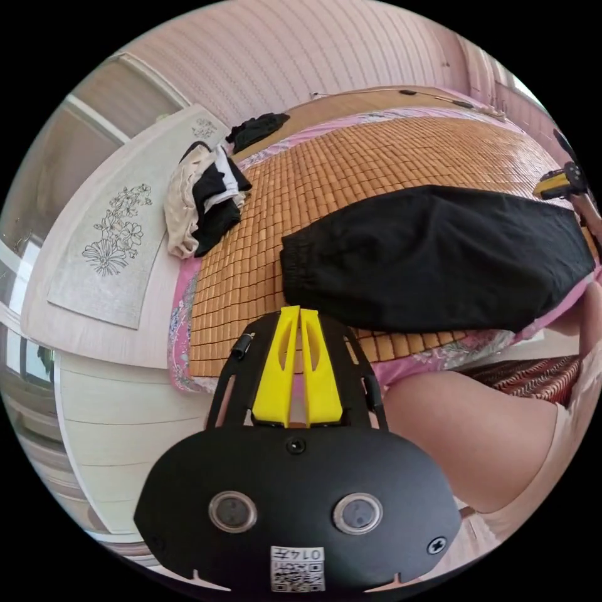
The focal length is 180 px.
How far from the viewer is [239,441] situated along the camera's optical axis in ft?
0.151

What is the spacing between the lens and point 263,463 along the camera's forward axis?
0.133 feet

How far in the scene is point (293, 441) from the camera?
4.8 cm

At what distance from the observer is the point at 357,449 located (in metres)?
0.044

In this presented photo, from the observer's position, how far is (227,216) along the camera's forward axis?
59.3 centimetres

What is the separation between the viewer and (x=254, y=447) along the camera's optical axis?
0.045m

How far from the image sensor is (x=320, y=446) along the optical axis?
4.6cm

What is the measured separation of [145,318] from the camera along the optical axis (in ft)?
1.756

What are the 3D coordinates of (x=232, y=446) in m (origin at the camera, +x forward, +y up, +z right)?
(0.044, -0.045, -0.023)

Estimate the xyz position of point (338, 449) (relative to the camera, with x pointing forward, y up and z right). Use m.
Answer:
(0.044, -0.045, 0.011)

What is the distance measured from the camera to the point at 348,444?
45mm

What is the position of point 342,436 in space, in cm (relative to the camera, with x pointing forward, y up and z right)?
(4.8, -4.2, 1.3)
